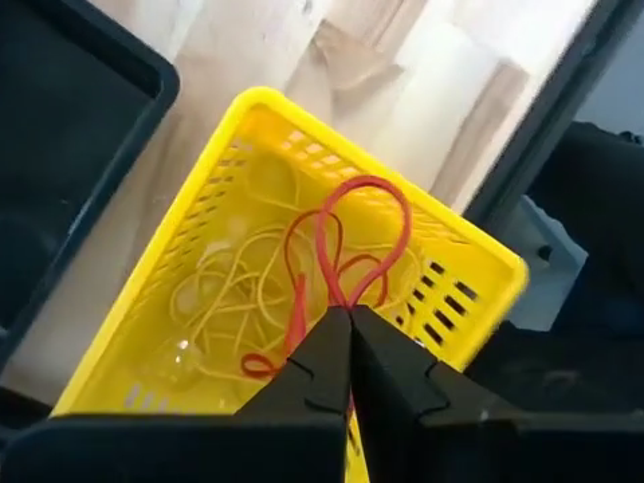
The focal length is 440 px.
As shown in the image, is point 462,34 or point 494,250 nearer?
point 494,250

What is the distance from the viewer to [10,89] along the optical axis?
16.2 centimetres

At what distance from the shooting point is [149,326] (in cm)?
18.7

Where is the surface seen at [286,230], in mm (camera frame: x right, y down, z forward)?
(-15, -5, 185)

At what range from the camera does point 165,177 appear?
17.8 centimetres

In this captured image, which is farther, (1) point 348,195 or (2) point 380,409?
(1) point 348,195

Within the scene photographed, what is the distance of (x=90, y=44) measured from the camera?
0.160 metres

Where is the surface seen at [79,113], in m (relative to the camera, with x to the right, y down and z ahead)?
(-0.095, -0.050, 0.167)

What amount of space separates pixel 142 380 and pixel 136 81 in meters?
0.127

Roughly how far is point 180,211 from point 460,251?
0.102 meters

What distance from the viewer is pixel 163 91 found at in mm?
123

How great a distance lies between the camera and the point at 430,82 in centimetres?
18.0

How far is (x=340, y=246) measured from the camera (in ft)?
0.616

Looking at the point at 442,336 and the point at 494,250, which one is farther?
the point at 442,336

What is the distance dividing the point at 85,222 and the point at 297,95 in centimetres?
9.3

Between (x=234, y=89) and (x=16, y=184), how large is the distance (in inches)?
3.78

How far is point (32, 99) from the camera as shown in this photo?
0.537 ft

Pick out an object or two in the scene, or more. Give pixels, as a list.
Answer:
- yellow basket (228,158)
- red rubber band (349,252)
